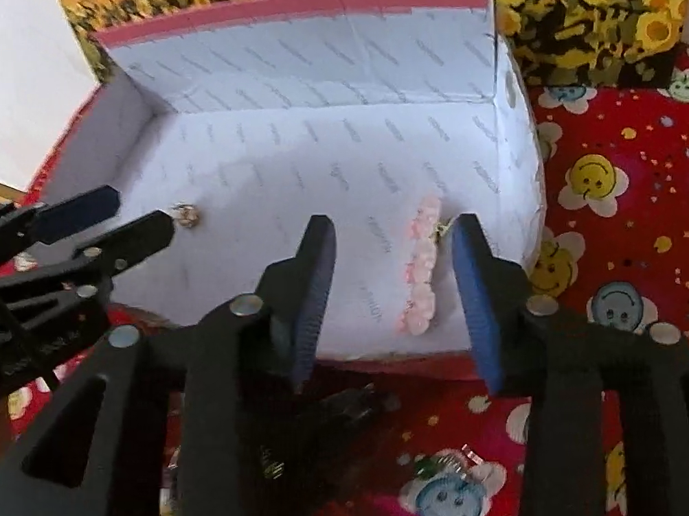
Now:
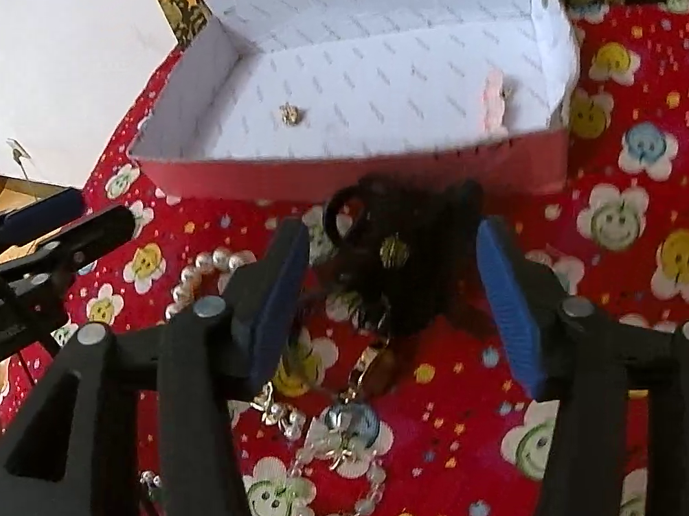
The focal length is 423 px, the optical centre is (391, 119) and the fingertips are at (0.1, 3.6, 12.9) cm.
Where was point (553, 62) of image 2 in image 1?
[513, 187]
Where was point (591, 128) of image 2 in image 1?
[550, 282]
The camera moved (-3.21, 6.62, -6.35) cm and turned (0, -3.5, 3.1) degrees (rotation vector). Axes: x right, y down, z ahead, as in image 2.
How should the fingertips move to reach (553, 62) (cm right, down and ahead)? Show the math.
Match in image 1: (513, 187)
Lens distortion: small
Corrected for the turn = (513, 187) rotated by (0, 3.5, -3.1) degrees = (545, 181)
Disparity in y = 181 − 62 = 119 px
Pixels from centre = 181 − 119 = 62 px
Depth = (focal length × move down − pixels from centre × move ahead) / disparity = (423 × 6.62 − 62 × (-6.35)) / 119 = (2800.26 − (-393.7)) / 119 = 3193.96 / 119 = 26.8 cm
Right of the camera ≈ 10.9 cm
Down from the camera ≈ -3.9 cm
Offset = (right, down, depth) − fingertips = (10.9, -3.9, 26.8) − (0.1, 3.6, 12.9) = (10.8, -7.5, 13.9) cm
Between the fingers? no
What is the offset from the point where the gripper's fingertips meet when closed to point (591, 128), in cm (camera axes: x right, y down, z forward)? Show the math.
Match in image 1: (550, 282)
Lens distortion: too large to triangulate
Depth ≈ 23.1 cm
Right of the camera ≈ 11.8 cm
Down from the camera ≈ 0.5 cm
Offset = (right, down, depth) − fingertips = (11.8, 0.5, 23.1) − (0.1, 3.6, 12.9) = (11.7, -3.1, 10.2) cm
Between the fingers? no
